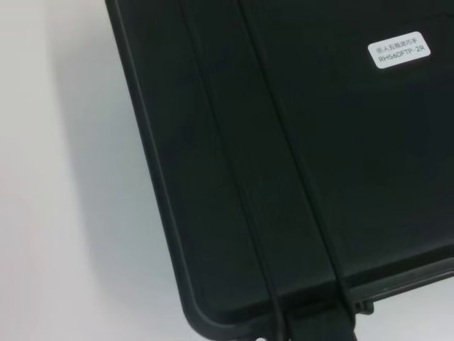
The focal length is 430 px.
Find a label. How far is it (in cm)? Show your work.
Location: (399, 53)
Edge pixels: (371, 57), (425, 42)
Size in pixels = √((425 − 371)² + (57 − 42)²) = 56 px
Actual size ≈ 2.8 cm
Depth = focal length × actual size / size in pixels = 430 × 2.8 / 56 = 21.5 cm
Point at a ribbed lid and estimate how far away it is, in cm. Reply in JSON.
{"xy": [298, 178], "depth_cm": 19.6}
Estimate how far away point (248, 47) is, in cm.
21.9
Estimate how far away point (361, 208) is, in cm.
19.0
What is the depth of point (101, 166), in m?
0.311
